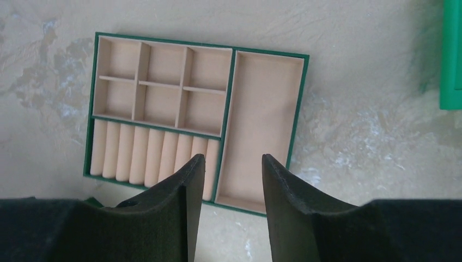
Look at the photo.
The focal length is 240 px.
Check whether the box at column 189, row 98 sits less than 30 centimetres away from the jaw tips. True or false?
true

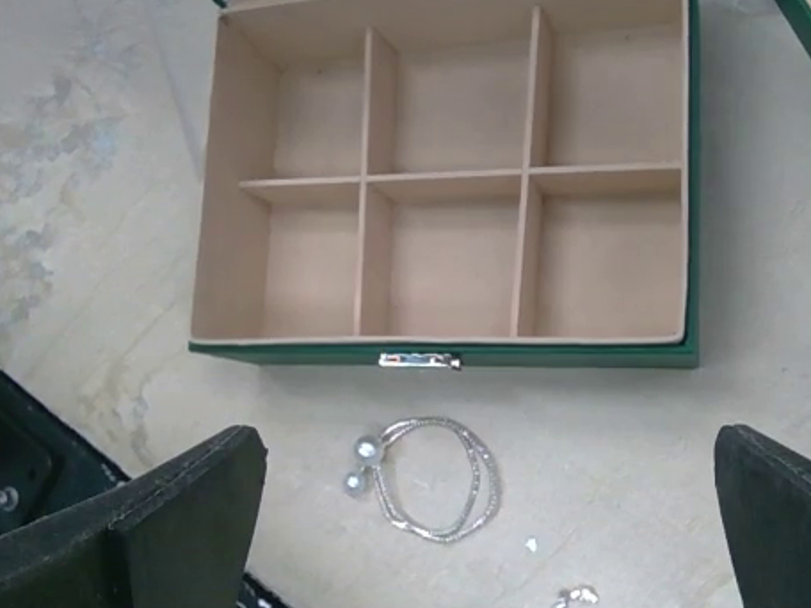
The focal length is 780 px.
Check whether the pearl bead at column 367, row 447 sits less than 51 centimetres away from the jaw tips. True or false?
true

